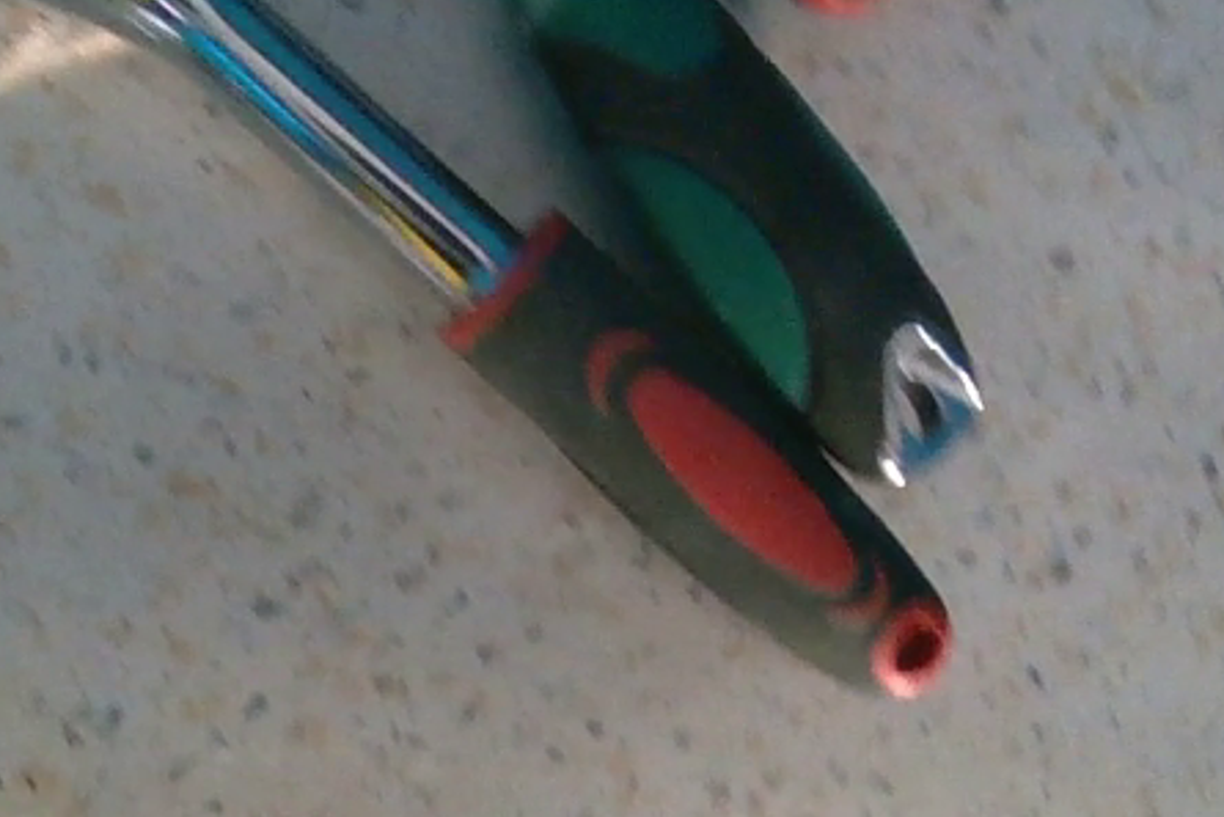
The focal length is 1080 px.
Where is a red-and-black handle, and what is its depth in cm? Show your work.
Pixel: (675, 430)
Opposite edges: (657, 540), (783, 401)
Apparent size = √((783 − 657)² + (540 − 401)²) = 188 px
Physical size ≈ 1.9 cm
Distance from the camera = focal length × physical size / apparent size = 1080 × 1.9 / 188 = 10.9 cm
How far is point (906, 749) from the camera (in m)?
0.14
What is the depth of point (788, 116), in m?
0.11
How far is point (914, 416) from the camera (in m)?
0.11
